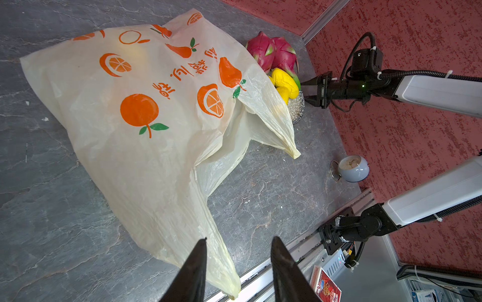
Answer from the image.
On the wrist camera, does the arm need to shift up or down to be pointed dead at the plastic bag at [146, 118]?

up

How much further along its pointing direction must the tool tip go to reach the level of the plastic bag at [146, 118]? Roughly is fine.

approximately 0.14m

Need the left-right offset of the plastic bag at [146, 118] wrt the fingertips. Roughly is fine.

0.11m left

